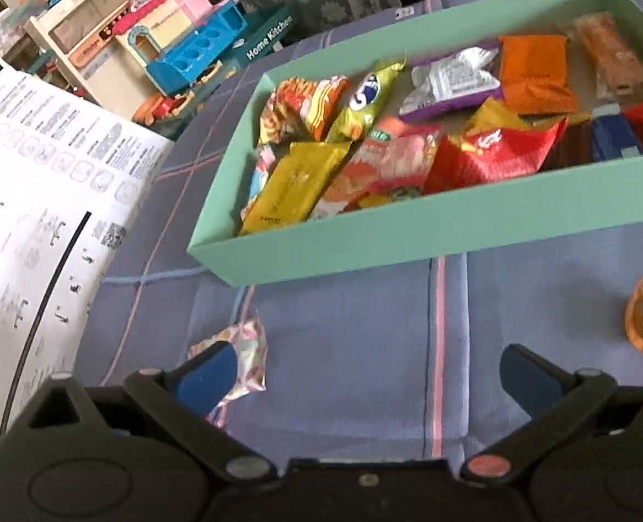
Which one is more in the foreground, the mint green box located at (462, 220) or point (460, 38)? The mint green box located at (462, 220)
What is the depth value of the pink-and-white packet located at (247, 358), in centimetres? 28 centimetres
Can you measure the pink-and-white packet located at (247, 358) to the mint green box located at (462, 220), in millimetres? 171 millimetres
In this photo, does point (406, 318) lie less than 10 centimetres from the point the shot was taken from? No
